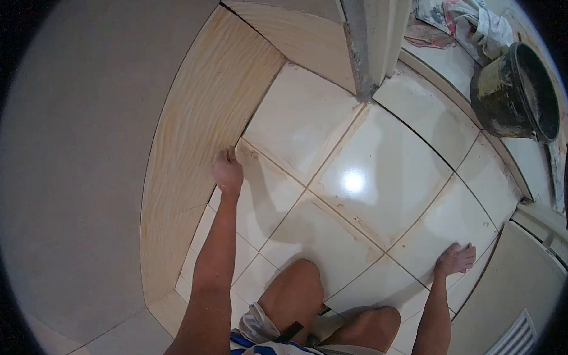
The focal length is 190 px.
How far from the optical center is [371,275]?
478 millimetres

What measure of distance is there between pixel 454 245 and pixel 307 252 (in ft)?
1.537

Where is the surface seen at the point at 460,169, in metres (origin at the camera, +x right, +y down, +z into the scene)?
(0.463, -0.027, 0.342)

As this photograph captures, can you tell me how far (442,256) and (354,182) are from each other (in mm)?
362

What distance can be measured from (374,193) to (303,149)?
22.6 centimetres

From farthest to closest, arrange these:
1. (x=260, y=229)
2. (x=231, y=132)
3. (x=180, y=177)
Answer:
1. (x=260, y=229)
2. (x=231, y=132)
3. (x=180, y=177)

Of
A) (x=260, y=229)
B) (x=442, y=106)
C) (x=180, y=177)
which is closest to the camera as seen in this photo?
(x=442, y=106)

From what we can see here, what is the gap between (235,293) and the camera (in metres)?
0.735

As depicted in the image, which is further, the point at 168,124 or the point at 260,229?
the point at 260,229

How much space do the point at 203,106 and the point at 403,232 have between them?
23.55 inches

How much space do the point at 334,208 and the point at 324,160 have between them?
13.3 cm

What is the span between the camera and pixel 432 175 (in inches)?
15.24

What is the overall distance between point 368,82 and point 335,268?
538mm

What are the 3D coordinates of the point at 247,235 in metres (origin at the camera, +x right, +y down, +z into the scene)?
(-0.131, 0.206, 0.650)

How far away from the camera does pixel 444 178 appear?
37.2 centimetres

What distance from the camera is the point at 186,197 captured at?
563mm

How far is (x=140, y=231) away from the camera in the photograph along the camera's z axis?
44.5cm

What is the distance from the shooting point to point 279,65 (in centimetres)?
48.3

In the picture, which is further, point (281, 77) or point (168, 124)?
point (281, 77)

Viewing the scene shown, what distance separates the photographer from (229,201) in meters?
0.432

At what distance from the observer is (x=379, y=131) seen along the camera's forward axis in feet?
1.424

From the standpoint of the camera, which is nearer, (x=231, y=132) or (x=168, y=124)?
(x=168, y=124)

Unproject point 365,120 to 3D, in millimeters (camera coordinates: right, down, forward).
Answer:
(209, -147, 446)
